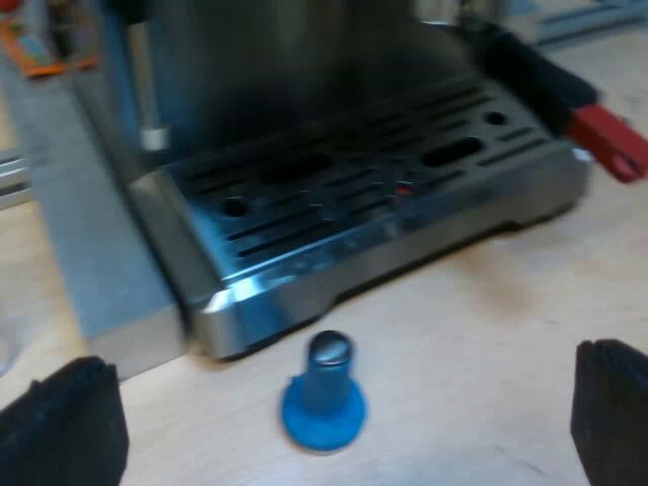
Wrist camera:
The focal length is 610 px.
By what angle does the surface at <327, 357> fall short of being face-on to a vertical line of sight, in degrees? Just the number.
6

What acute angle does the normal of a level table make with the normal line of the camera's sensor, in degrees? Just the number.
44

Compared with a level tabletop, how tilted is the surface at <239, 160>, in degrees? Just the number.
3

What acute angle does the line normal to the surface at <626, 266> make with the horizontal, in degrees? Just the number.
90

